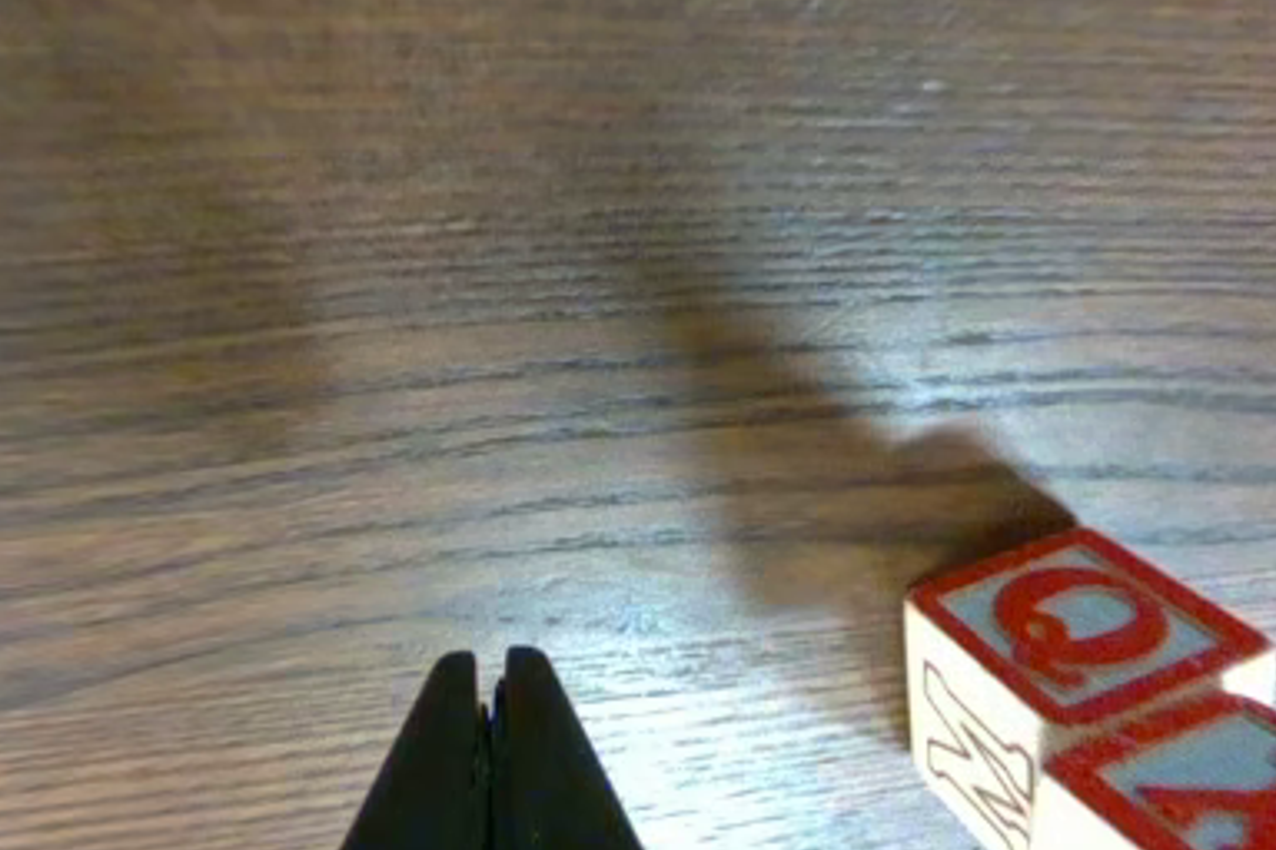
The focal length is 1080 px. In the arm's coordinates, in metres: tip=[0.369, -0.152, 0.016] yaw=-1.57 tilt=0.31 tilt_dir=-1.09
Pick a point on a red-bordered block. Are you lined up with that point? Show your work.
Red-bordered block: at (1217, 818)
Where the gripper would land: (426, 555)
Offset right in the image ~ 0.069 m
Offset up in the image ~ -0.015 m
Image right, in the arm's axes = (cos(yaw), sin(yaw)) = (cos(-1.57), sin(-1.57)) = (0.001, -1.000)
Image up, in the arm's axes = (-sin(yaw), cos(yaw)) = (1.000, 0.001)
Move = offset right * image right + offset up * image up = 0.069 * (0.001, -1.000) + (-0.015) * (1.000, 0.001) = (-0.015, -0.069) m
New position = tip + move = (0.369, -0.152) + (-0.015, -0.069) = (0.354, -0.221) m
Length of the move = sqrt((-0.015)**2 + (-0.069)**2) = 0.071 m
Lined up (within 0.02 m)? 0.071 >= 0.02, so no
